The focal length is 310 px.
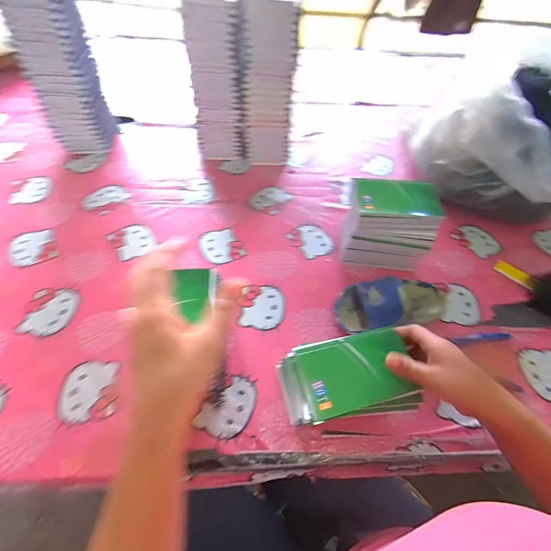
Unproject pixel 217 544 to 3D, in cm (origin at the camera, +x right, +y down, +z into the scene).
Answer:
(-8.6, 40.0, 46.8)

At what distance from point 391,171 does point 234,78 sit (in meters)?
0.379

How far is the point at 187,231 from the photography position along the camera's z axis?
0.572m

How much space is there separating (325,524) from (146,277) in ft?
1.640

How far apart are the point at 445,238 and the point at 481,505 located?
1.483 ft

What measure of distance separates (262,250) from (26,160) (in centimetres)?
55.4

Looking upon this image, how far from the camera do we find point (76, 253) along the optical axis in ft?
1.745

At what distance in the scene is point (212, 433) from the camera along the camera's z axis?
1.273 feet

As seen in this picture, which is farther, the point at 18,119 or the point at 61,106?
the point at 18,119

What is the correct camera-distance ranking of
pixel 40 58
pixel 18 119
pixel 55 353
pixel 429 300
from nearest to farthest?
pixel 55 353, pixel 429 300, pixel 40 58, pixel 18 119

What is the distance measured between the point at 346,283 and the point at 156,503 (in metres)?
0.388

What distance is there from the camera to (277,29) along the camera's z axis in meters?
0.520

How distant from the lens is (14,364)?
1.392 ft

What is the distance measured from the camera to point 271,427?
0.395 metres

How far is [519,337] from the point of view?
0.476 metres

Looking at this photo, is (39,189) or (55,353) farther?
(39,189)

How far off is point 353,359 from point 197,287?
0.727 feet

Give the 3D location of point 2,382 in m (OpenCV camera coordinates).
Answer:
(-0.358, 0.140, 0.411)

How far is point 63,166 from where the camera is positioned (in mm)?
659

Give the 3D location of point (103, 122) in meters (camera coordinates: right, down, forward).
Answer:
(-0.364, -0.324, 0.664)

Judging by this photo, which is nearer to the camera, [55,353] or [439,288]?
[55,353]

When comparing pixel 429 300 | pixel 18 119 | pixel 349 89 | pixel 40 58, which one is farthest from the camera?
pixel 349 89

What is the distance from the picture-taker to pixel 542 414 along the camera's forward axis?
0.417 metres
